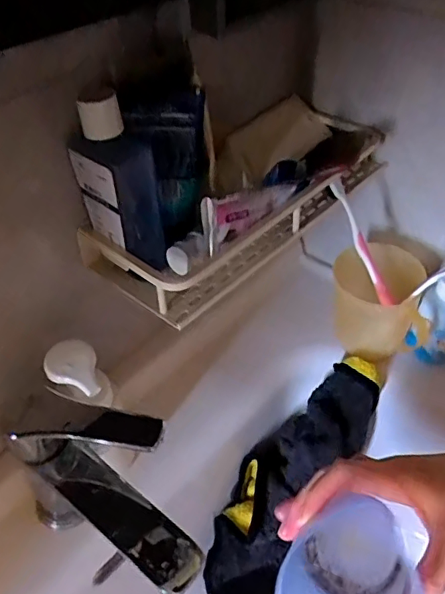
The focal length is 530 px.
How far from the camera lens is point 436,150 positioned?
0.490m

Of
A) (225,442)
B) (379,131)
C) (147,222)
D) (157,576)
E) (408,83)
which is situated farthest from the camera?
(225,442)

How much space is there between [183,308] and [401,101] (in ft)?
0.923

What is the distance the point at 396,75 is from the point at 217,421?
0.389m

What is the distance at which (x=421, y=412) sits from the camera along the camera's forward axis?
56.3cm

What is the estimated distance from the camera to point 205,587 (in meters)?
0.543

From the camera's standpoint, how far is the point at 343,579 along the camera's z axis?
1.248 feet

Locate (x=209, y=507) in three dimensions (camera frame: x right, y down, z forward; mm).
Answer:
(-14, 222, 567)

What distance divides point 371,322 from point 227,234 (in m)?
0.191

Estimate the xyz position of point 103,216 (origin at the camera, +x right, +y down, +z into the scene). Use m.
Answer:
(-0.090, -0.061, 0.399)

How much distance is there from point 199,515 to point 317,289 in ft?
0.989

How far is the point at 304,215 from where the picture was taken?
492 mm

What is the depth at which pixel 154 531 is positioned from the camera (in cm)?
35.0

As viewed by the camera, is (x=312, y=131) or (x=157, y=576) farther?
(x=312, y=131)

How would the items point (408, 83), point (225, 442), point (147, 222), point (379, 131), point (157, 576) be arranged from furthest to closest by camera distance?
point (225, 442) → point (379, 131) → point (408, 83) → point (147, 222) → point (157, 576)

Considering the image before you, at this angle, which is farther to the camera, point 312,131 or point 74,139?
point 312,131

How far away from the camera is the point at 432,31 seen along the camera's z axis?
39.5cm

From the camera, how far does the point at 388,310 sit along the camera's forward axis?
496 mm

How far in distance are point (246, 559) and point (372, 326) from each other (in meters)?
0.272

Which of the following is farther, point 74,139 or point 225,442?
point 225,442

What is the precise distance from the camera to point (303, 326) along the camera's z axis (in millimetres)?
626

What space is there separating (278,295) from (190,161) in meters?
0.278

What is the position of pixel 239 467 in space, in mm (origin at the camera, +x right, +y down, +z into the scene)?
(18, 185, 579)
